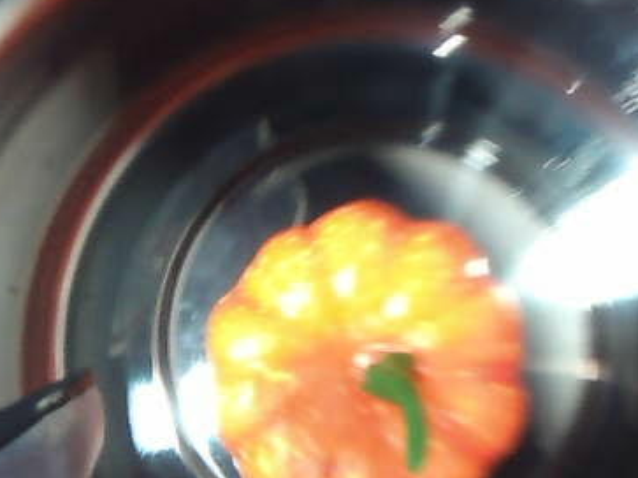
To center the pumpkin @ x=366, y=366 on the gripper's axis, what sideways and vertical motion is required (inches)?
0.1 to the left, 1.0 down

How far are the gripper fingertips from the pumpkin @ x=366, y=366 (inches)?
2.3

